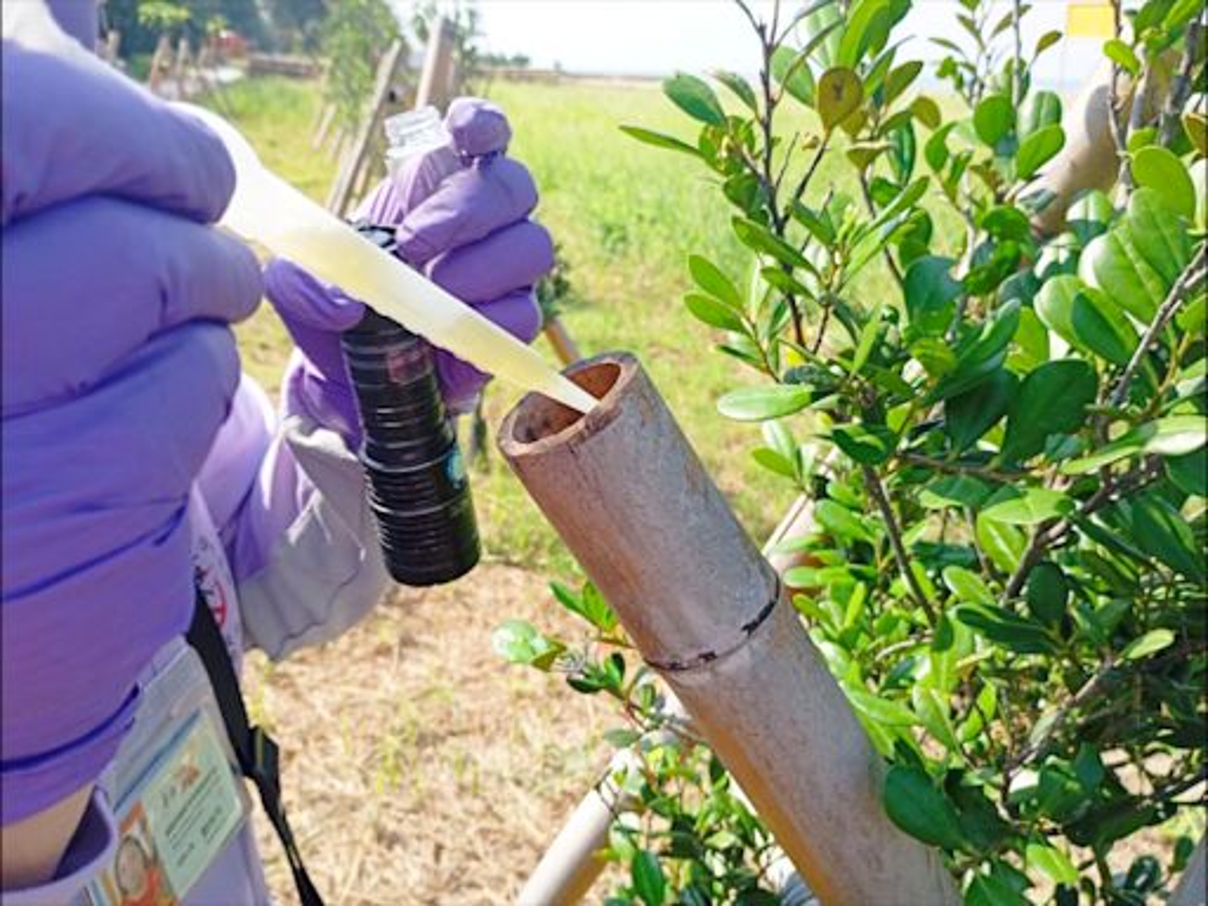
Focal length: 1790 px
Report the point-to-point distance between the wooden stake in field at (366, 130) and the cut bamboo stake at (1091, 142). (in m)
2.99
